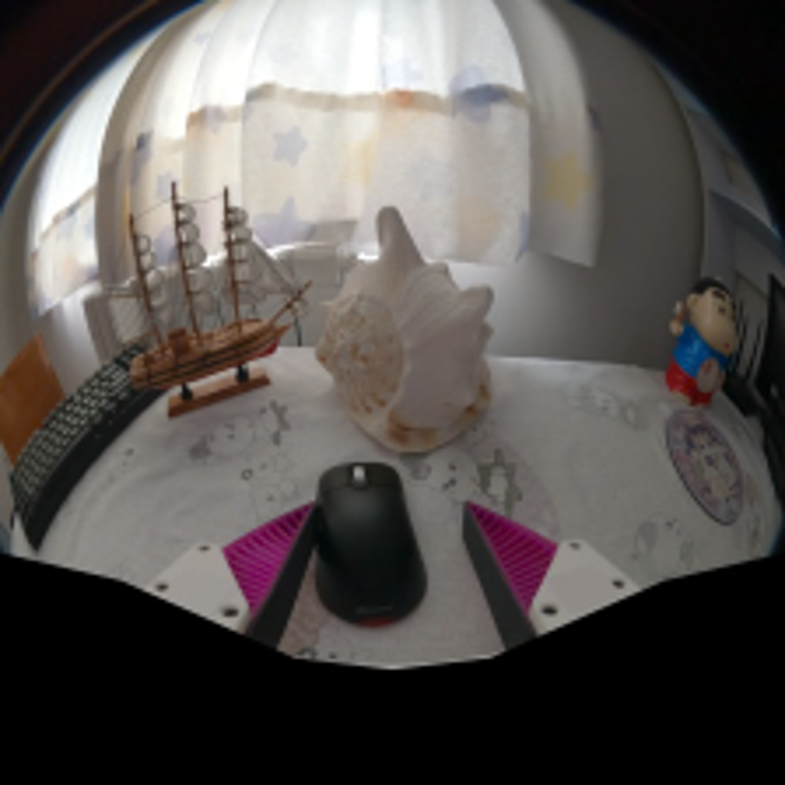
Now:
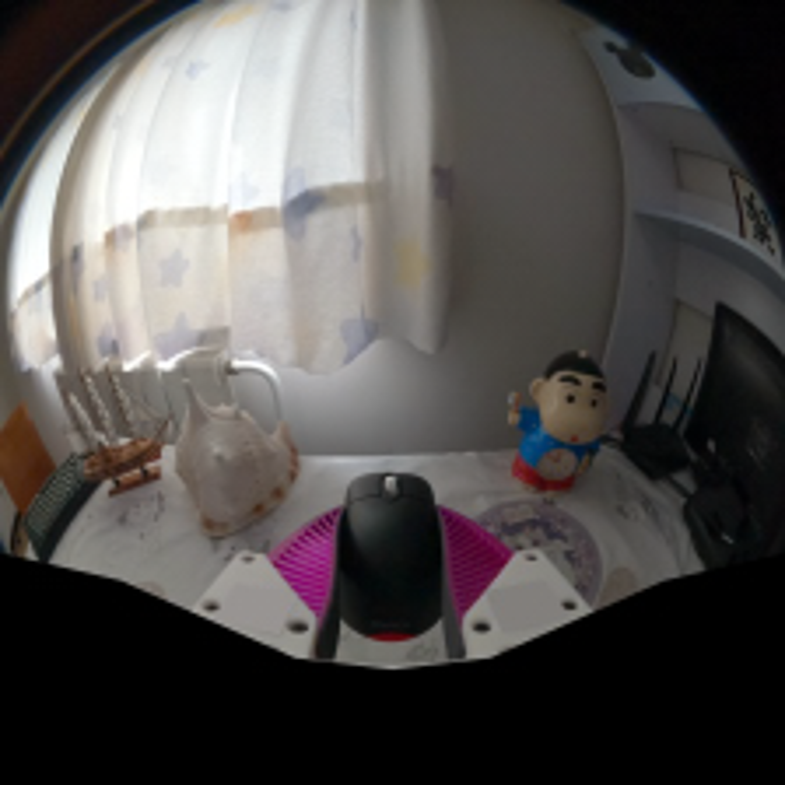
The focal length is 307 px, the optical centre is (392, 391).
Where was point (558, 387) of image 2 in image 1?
[711, 300]
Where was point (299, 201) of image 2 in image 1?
[478, 92]
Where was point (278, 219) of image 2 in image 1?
[444, 106]
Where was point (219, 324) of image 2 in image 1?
[338, 216]
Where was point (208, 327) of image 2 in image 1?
[322, 219]
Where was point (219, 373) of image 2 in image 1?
[341, 265]
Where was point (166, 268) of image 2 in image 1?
[280, 143]
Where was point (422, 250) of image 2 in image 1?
[583, 168]
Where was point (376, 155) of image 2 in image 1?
[525, 84]
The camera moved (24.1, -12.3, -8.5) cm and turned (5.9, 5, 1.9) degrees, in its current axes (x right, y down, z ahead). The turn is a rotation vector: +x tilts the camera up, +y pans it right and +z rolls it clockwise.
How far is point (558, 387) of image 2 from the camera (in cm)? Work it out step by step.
Match in image 1: (711, 300)
Lens distortion: too large to triangulate
Depth by eye ≈ 37.0 cm
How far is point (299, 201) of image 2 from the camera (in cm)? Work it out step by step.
Match in image 1: (478, 92)
Lens distortion: too large to triangulate
Depth by eye ≈ 40.7 cm
